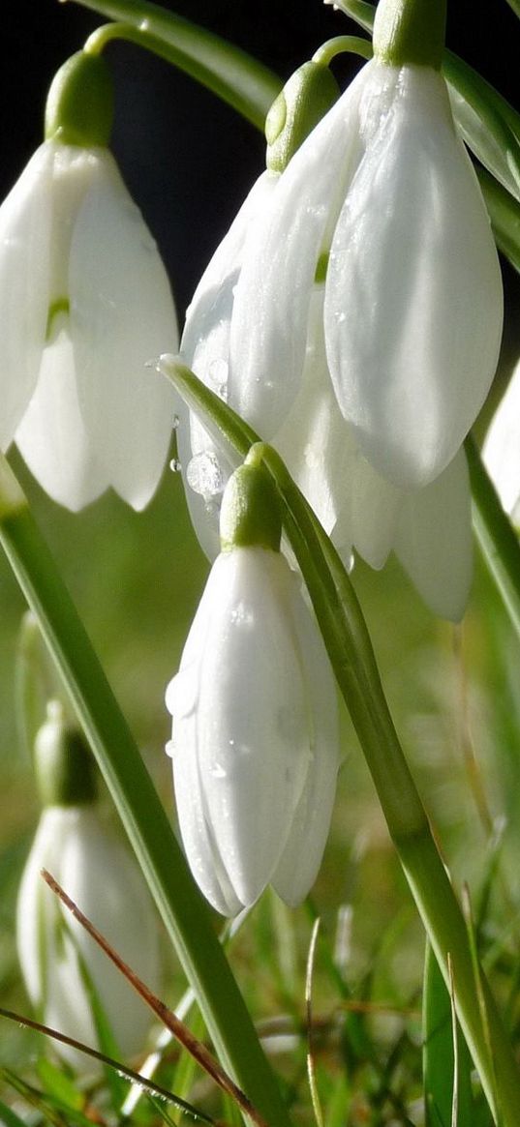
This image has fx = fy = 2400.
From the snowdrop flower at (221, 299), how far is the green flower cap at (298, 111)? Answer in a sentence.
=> Taking depth into account, the snowdrop flower at (221, 299) and the green flower cap at (298, 111) are 0.4 inches apart.
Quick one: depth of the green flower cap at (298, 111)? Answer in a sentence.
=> The estimated depth of the green flower cap at (298, 111) from the camera is 4.5 inches.
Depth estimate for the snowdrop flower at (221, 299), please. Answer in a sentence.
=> The image puts the snowdrop flower at (221, 299) at a depth of 4.5 inches.
